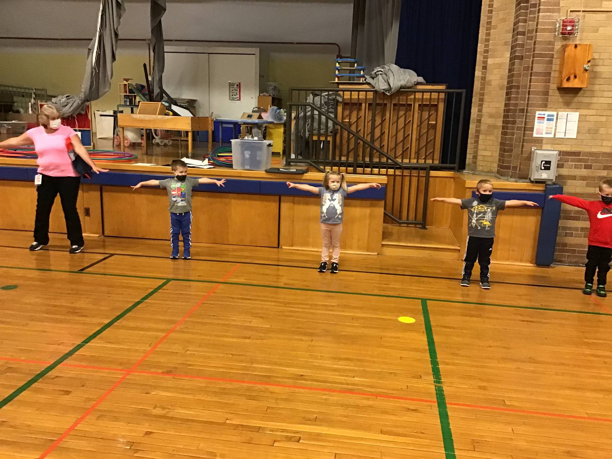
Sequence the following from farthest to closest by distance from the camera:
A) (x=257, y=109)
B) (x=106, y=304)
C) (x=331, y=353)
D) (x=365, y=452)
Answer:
(x=257, y=109), (x=106, y=304), (x=331, y=353), (x=365, y=452)

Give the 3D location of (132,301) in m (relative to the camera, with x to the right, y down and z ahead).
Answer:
(-1.46, 0.60, 4.09)

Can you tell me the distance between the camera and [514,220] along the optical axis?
5.41m

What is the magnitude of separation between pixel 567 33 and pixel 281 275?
389cm

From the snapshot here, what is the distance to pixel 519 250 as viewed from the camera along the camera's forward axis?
548 centimetres

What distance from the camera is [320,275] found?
4945mm

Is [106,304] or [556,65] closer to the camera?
[106,304]

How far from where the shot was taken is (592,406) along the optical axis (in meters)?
2.78

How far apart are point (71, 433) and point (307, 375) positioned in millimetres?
1324

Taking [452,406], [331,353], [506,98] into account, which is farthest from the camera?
[506,98]

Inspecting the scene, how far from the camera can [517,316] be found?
406 centimetres

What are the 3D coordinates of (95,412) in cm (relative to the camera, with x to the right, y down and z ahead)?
(-111, 97, 255)

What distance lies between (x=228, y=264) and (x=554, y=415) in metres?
3.39

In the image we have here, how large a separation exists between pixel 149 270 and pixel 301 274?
1537 millimetres

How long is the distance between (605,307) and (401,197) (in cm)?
278

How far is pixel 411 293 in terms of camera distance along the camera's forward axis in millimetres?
4516

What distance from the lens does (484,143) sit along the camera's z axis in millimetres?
6086

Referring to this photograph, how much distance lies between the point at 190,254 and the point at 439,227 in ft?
10.9

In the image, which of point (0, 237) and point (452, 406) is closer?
point (452, 406)

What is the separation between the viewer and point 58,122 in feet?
16.2

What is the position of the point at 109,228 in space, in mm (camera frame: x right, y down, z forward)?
(-2440, -14, 5996)

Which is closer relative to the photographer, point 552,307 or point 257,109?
point 552,307

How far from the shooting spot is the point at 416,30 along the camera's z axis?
22.4 feet
